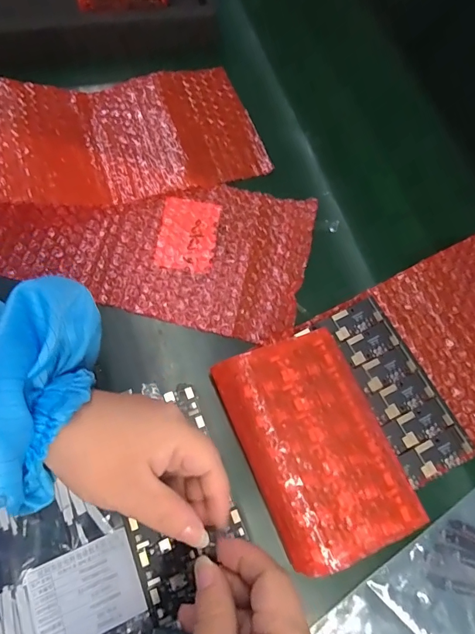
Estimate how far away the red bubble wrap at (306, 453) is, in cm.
28.7
